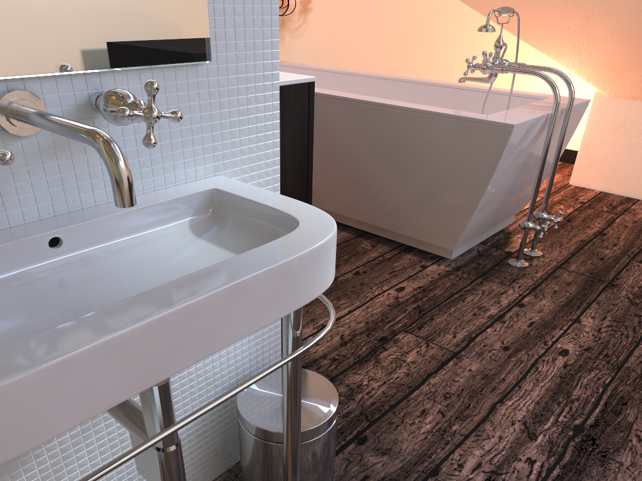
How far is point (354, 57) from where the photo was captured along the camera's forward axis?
4.95m

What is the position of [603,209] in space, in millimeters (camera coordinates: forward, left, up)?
(3134, -1594, 300)

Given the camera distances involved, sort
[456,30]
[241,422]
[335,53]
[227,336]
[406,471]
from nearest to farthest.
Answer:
[227,336] → [241,422] → [406,471] → [456,30] → [335,53]

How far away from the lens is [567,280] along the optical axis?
7.63 ft

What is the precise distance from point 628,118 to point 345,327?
92.7 inches

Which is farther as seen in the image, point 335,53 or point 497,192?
point 335,53

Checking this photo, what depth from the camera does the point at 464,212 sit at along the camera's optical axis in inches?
87.1

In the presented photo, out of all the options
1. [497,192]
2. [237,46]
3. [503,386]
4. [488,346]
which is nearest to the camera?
[237,46]

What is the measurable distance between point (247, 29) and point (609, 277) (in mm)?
2008

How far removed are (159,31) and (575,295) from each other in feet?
6.35

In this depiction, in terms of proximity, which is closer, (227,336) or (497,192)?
(227,336)

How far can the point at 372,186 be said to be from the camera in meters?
2.48

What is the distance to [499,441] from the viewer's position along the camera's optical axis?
1.48 m

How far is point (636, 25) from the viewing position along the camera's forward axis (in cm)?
277

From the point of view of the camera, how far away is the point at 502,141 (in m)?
1.99

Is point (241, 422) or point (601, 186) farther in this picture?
point (601, 186)

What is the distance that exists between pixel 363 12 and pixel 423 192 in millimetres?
3067

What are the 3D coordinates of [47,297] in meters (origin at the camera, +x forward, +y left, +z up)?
(0.70, 0.35, -0.04)

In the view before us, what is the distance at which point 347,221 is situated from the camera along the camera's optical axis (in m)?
2.75

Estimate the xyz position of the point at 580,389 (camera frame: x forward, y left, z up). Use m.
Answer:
(1.68, -0.79, -0.38)

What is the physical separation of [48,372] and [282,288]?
288mm

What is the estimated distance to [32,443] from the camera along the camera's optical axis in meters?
0.50

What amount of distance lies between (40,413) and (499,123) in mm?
1840
